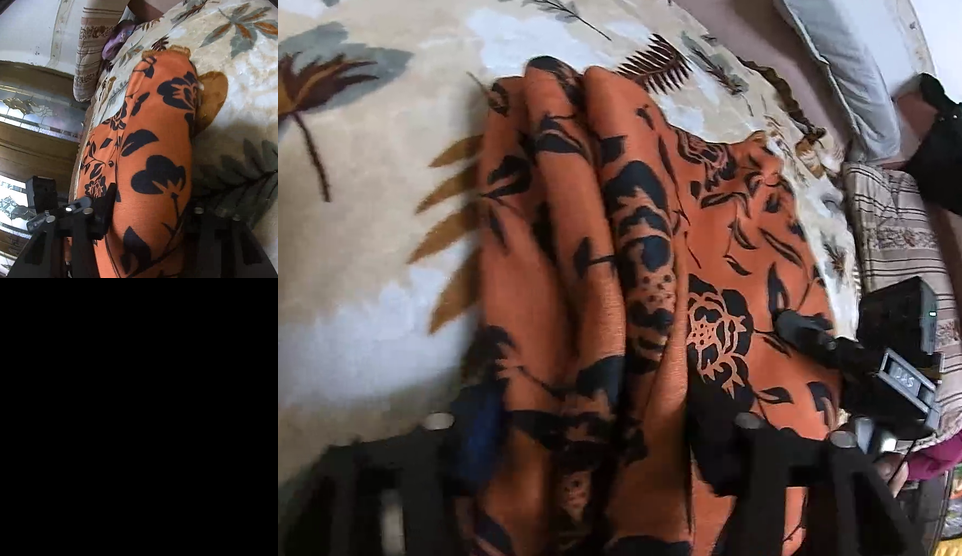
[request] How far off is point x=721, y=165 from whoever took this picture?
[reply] 20.2 cm
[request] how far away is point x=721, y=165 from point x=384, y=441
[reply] 21.9 cm
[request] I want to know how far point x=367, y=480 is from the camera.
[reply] 5.0 cm
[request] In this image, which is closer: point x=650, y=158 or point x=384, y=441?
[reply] Point x=384, y=441
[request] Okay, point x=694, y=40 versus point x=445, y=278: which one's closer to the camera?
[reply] Point x=445, y=278
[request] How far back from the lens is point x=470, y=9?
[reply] 15.1 cm
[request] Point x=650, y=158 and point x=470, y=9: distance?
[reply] 17.5 cm
